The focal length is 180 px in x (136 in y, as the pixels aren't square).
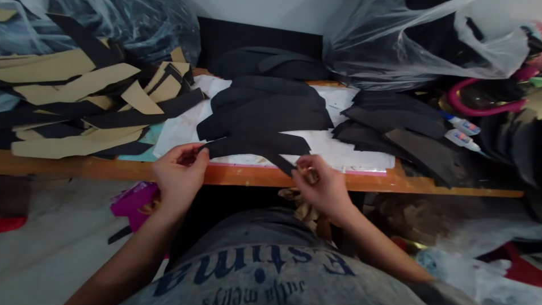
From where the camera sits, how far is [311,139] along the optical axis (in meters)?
0.397

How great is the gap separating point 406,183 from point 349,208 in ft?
0.708

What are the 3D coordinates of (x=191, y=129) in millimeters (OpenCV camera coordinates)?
(-165, -65, 384)

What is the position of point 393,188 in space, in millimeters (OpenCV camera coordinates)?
(263, 103, 378)

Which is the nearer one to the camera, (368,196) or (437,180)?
(437,180)

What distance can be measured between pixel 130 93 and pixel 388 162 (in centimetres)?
56.4

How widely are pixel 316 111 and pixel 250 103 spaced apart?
0.148m

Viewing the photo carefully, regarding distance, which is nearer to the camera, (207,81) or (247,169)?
(247,169)

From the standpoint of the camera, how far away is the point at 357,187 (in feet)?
1.209

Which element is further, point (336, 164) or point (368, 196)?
point (368, 196)

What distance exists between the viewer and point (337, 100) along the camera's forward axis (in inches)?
16.66

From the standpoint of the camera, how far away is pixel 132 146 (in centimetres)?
36.9

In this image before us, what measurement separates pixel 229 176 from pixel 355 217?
235 millimetres

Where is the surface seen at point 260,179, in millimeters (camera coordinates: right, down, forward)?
(-20, 68, 367)

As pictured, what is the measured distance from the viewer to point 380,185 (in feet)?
1.227

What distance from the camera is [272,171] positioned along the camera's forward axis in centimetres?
37.2

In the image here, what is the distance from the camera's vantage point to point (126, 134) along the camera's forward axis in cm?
36.2

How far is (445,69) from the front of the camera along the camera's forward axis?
265 mm

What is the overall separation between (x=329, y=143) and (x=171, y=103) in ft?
1.175

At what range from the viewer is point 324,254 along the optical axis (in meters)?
0.225

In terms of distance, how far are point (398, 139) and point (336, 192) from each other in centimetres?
22.3
